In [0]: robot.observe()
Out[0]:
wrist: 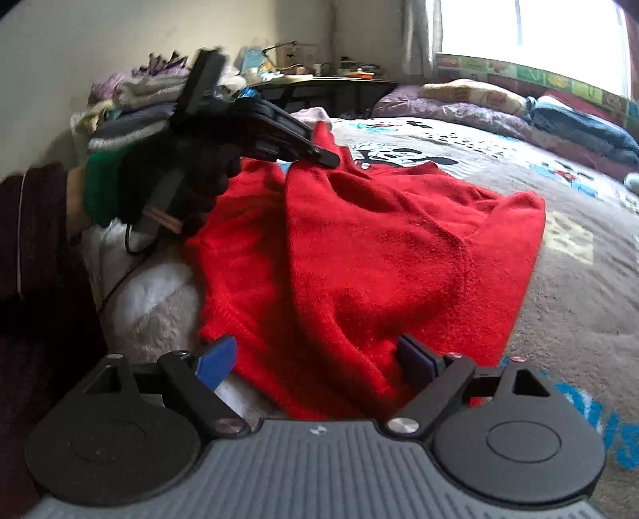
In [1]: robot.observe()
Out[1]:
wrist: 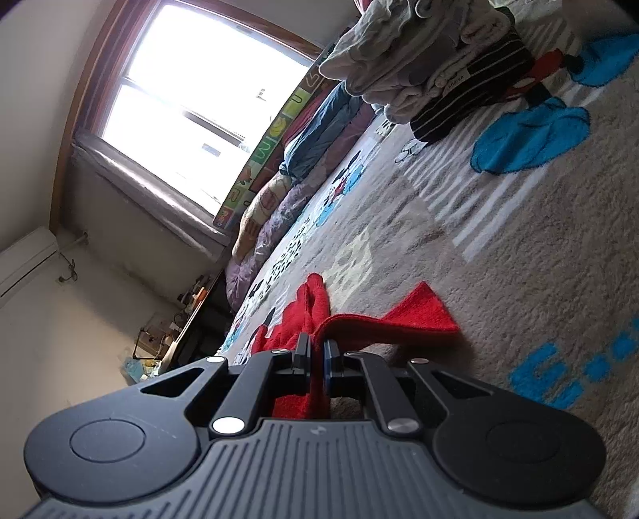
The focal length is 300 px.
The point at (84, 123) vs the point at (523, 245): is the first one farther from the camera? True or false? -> True
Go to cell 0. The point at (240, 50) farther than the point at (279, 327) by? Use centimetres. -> About 130.3 cm further away.
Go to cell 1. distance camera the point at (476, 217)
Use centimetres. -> Close to 17.3 cm.
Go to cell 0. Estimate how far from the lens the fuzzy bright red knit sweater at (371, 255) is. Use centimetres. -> Maybe 19.0 cm.
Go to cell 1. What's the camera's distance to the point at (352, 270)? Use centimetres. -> The depth is 33.6 cm.
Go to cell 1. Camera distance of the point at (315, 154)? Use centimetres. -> Estimated at 119.2 cm.
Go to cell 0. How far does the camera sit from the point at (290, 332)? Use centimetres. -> It's roughly 16.4 cm from the lens.
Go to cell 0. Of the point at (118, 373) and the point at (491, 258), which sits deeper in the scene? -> The point at (491, 258).
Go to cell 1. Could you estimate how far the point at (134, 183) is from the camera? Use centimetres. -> The camera is 166.7 cm from the point at (134, 183).
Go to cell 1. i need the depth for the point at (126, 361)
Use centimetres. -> About 167.2 cm.
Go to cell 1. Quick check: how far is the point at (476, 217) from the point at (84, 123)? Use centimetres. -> My estimate is 262.0 cm.
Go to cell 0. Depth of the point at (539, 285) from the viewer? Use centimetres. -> It's 19.0 cm away.
